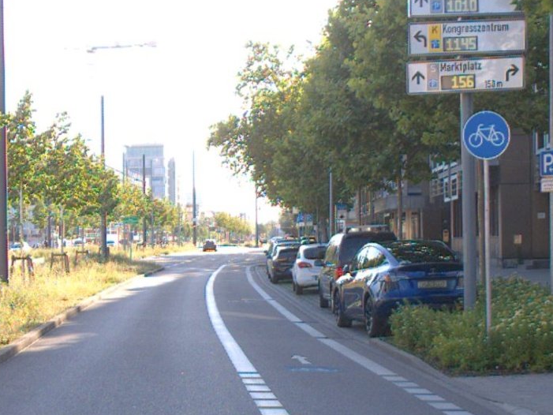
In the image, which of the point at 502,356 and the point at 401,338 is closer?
the point at 502,356

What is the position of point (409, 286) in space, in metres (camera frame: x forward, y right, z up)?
(22.11, 2.28, -1.29)

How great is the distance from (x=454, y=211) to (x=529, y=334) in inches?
2116

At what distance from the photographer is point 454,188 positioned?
2461 inches

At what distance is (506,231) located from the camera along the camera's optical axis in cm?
5475

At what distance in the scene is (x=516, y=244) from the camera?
54.8 metres

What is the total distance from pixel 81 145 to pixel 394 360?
32.1m

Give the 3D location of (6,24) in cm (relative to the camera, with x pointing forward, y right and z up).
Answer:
(3248, -696, 452)

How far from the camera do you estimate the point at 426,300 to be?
2206 cm

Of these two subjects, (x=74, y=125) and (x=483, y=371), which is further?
(x=74, y=125)

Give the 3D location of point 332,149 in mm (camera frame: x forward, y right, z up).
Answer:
(39595, 1699, 1693)

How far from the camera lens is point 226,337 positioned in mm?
21736

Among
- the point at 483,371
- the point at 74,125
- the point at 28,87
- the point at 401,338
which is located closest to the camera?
the point at 483,371

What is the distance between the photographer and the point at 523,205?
180ft

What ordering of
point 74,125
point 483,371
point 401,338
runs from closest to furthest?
1. point 483,371
2. point 401,338
3. point 74,125

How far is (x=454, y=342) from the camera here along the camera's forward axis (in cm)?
1684

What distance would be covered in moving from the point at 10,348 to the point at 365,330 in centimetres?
887

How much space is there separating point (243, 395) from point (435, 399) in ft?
6.34

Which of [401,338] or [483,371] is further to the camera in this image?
[401,338]

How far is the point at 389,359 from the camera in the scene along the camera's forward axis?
1798 centimetres

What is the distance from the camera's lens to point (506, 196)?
54777 mm

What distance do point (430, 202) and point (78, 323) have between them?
47.7m

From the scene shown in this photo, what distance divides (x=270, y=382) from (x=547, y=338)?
4.01m
